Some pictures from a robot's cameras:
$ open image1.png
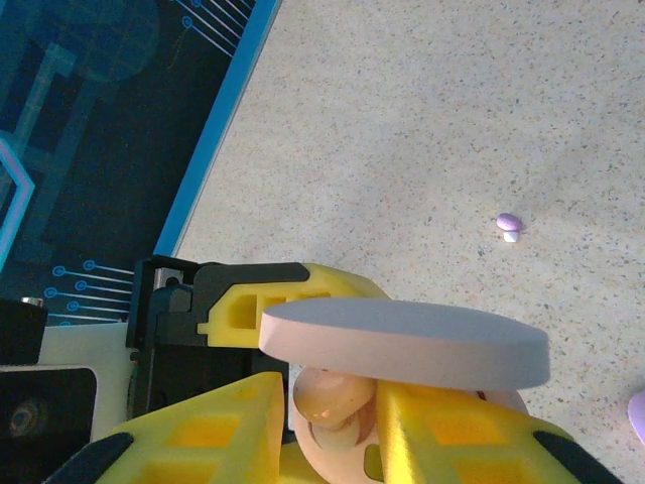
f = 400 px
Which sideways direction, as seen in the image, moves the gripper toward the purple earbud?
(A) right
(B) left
A
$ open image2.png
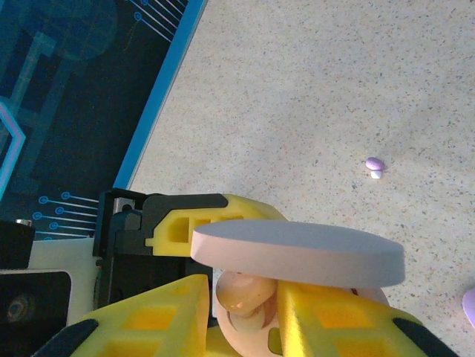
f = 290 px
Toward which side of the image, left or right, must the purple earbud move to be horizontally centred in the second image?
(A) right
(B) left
B
